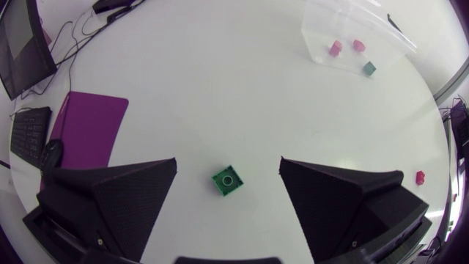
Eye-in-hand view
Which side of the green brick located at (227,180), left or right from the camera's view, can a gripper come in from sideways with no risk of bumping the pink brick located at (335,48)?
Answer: left
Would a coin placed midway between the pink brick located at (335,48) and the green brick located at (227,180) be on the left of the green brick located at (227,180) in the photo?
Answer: no
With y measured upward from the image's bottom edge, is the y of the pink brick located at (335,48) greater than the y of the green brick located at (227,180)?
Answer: yes
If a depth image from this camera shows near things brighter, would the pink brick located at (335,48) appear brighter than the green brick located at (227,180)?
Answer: no
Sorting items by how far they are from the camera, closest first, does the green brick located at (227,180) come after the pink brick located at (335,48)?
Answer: no
